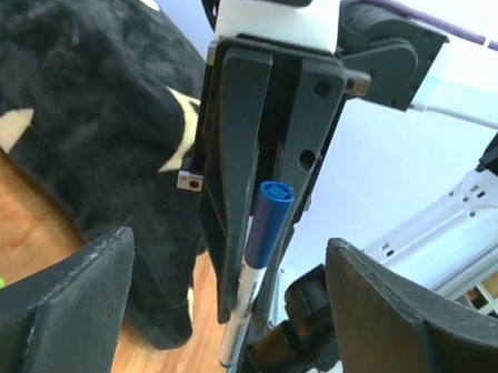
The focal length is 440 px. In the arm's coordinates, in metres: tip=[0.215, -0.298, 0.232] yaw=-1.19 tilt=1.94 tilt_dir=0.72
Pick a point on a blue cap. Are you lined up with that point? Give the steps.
Blue cap: at (269, 215)
Going straight down, the gripper lands at: (227, 242)
Offset right in the image ≈ 0.007 m
Offset up in the image ≈ 0.006 m
Image right, in the arm's axes = (cos(yaw), sin(yaw)) = (cos(-1.19), sin(-1.19)) = (0.372, -0.928)
Image up, in the arm's axes = (-sin(yaw), cos(yaw)) = (0.928, 0.372)
Move = offset right × image right + offset up × image up = 0.007 × (0.372, -0.928) + 0.006 × (0.928, 0.372) = (0.008, -0.004) m
Target = tip + move = (0.215, -0.298) + (0.008, -0.004) = (0.223, -0.302) m
Length of the move = √(0.008² + (-0.004)²) = 0.009 m
Lined up (within 0.02 m)? 0.009 < 0.02, so yes
